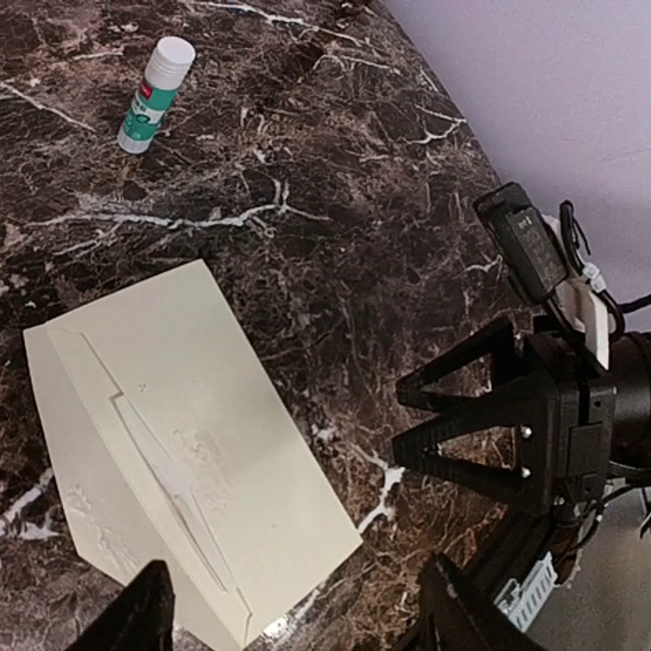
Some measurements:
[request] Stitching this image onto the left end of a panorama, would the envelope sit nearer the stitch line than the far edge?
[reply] No
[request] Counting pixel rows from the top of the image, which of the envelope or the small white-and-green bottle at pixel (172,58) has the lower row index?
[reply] The small white-and-green bottle
